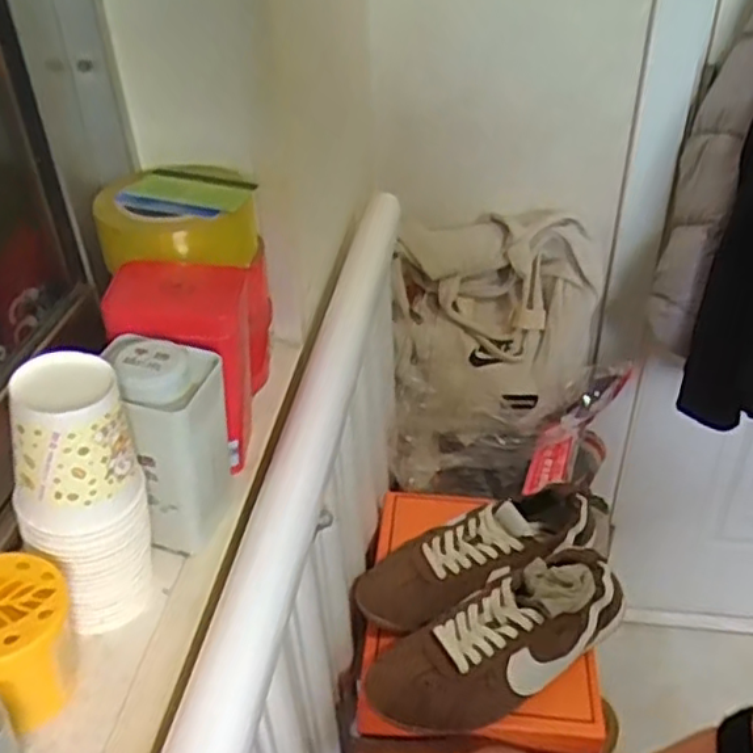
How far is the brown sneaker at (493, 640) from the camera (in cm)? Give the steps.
Edges: (385, 718), (615, 576)
True size across the line of sight ≈ 24.7 cm
Apparent size = √((615 − 385)² + (718 − 576)²) = 270 px
Focal length ≈ 800 px
Distance from the camera = focal length × true size ÷ apparent size = 800 × 24.7 ÷ 270 = 73.2 cm
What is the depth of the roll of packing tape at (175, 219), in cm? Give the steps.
Edges: (94, 223), (256, 213)
True size across the line of sight ≈ 12.3 cm
Apparent size = √((256 − 94)² + (223 − 213)²) = 162 px
Distance from the camera = focal length × true size ÷ apparent size = 800 × 12.3 ÷ 162 = 60.7 cm
